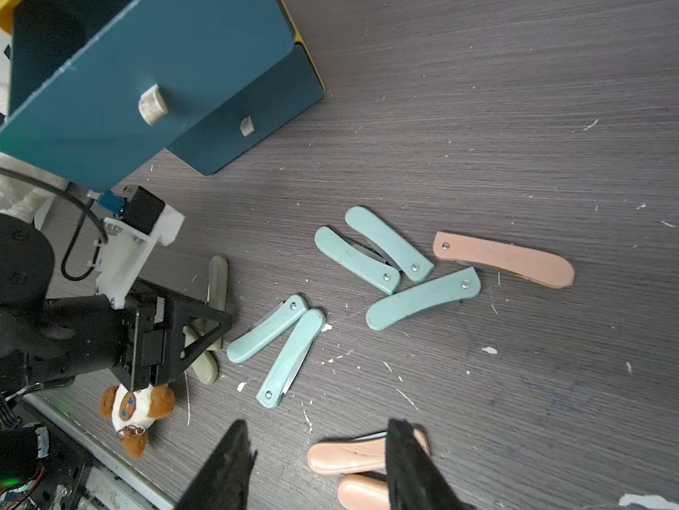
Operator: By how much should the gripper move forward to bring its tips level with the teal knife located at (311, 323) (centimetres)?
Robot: 17.9 cm
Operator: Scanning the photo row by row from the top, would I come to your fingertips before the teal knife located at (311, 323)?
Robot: no
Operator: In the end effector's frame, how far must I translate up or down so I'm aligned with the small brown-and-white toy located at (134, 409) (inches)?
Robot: 7.6 in down
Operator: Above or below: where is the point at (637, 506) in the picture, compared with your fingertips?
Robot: below
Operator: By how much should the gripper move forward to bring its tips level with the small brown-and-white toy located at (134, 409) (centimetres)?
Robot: 16.2 cm
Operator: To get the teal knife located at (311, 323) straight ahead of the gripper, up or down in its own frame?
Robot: down
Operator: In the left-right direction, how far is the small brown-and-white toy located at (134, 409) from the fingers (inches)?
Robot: 7.9 in left
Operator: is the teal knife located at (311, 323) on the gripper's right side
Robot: no
